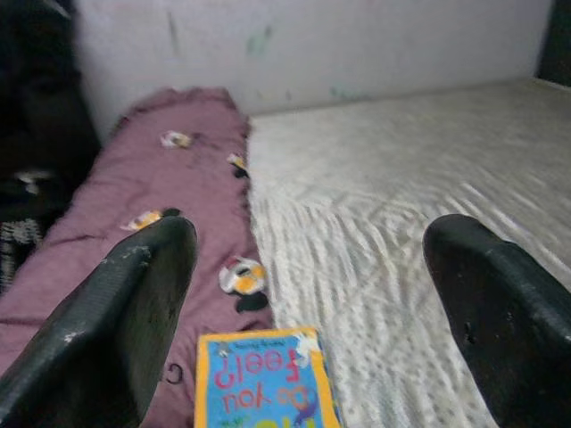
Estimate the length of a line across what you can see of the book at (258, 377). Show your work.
Real size ≈ 16.0 cm
Edges: (196, 377), (328, 377)
Apparent size = 328 - 196 = 132 px
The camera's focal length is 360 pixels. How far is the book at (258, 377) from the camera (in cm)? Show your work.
Depth = focal length * real size / apparent size = 360 * 16.0 / 132 = 43.6 cm
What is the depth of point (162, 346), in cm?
8.1
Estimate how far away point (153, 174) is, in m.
0.997
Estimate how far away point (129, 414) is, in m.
0.067
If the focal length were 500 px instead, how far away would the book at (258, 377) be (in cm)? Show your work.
Depth = focal length * real size / apparent size = 500 * 16.0 / 132 = 60.6 cm
